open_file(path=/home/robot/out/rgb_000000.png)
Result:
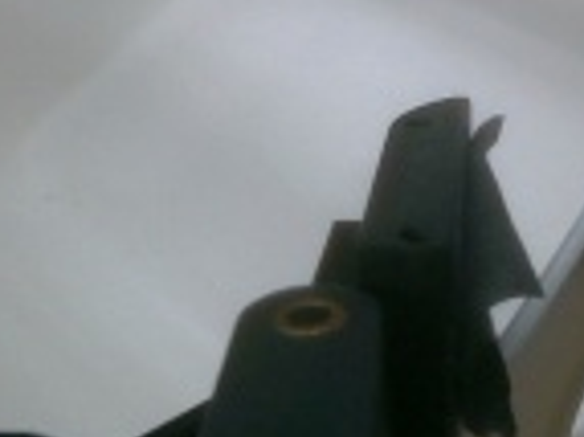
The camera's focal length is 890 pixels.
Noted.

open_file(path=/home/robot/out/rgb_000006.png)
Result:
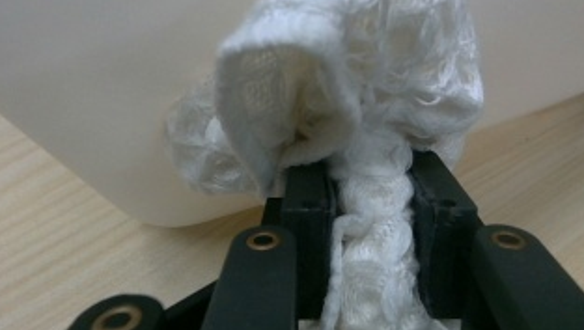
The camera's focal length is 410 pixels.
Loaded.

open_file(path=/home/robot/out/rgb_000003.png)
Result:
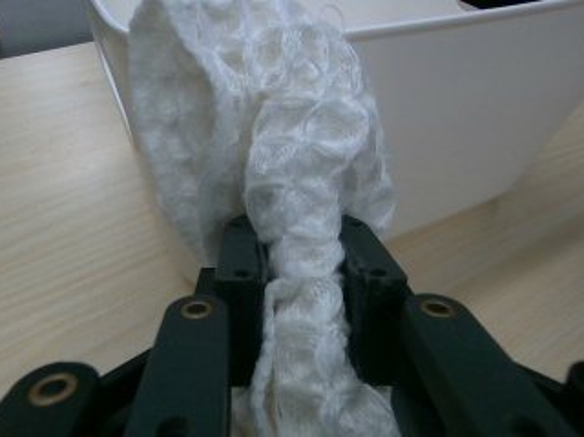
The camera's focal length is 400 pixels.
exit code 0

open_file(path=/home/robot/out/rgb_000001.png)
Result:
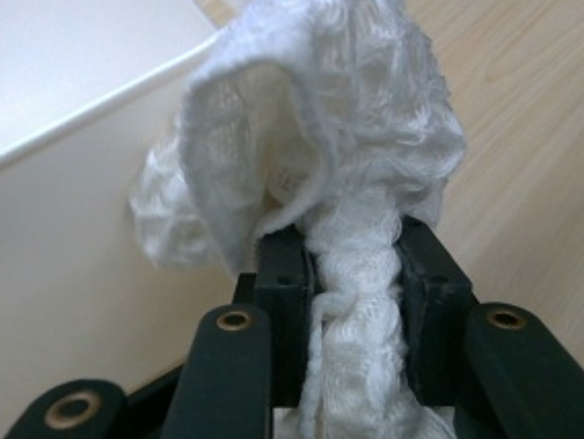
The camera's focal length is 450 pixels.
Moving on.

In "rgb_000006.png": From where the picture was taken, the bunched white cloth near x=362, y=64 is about 7.6 cm away.
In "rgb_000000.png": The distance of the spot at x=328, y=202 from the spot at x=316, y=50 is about 5.7 cm.
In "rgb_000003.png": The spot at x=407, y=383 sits 7.3 cm from the camera.
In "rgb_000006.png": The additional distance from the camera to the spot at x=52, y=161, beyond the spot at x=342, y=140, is 12.3 cm.
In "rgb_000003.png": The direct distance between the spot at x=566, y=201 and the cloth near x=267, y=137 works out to 30.2 cm.
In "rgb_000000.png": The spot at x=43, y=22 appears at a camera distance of 31.3 cm.
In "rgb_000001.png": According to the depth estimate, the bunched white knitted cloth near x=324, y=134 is 7.6 cm from the camera.
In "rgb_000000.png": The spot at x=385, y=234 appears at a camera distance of 7.6 cm.
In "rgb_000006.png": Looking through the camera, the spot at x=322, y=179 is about 8.7 cm away.
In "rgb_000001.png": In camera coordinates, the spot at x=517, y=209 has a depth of 22.9 cm.
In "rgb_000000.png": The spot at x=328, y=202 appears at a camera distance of 27.3 cm.
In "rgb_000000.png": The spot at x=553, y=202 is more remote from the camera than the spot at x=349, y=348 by 17.7 cm.
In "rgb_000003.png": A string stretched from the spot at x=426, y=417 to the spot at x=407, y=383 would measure 0.8 cm.
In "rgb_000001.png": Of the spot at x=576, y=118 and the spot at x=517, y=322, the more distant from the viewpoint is the spot at x=576, y=118.
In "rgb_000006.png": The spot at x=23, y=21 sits 8.9 cm from the camera.
